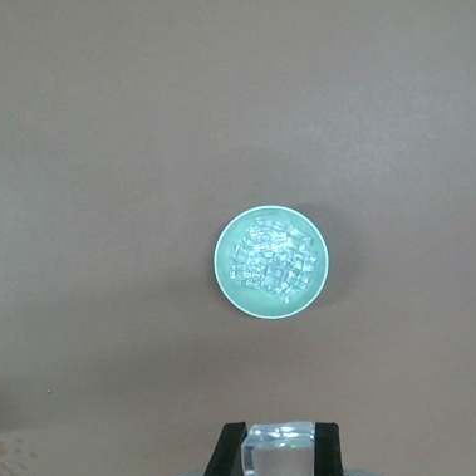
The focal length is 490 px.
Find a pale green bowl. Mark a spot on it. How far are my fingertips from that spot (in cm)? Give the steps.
Where the fingertips would meet: at (279, 450), depth ≈ 16.4 cm
Pale green bowl: at (256, 303), depth ≈ 59.8 cm
Forward = object depth − fingertip depth = 59.8 − 16.4 = 43.4 cm
Right of the fingertips ≈ -5.7 cm
Down from the fingertips ≈ -2.3 cm
Total distance = √(forward² + right² + down²) = √(43.4² + (-5.7)² + (-2.3)²) = 43.8 cm
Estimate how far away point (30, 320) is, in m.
0.630
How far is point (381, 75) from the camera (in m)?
0.590
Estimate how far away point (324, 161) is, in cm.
60.5
